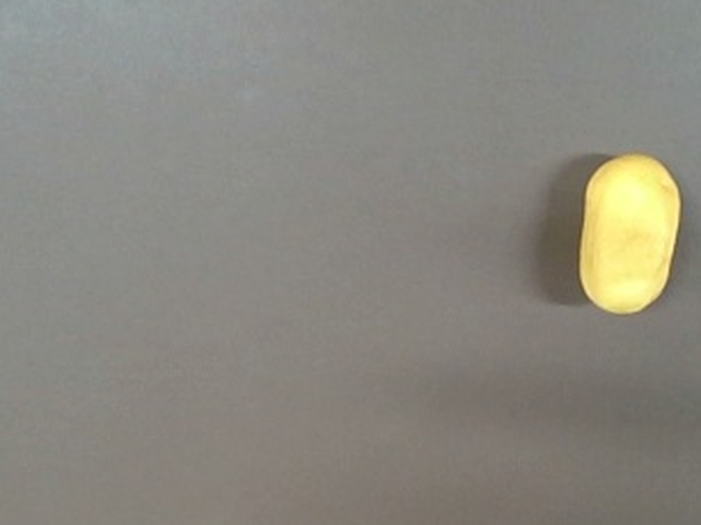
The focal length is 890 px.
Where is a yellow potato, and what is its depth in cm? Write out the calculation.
Position in the image: (631, 225)
Opposite edges: (622, 313), (638, 153)
Apparent span = sqrt((638 - 622)^2 + (313 - 153)^2) = 161 px
Actual span ≈ 9.1 cm
Depth = focal length * actual span / apparent span = 890 * 9.1 / 161 = 50.3 cm
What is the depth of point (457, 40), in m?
0.523
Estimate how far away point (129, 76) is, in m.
0.535
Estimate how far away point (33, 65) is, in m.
0.535
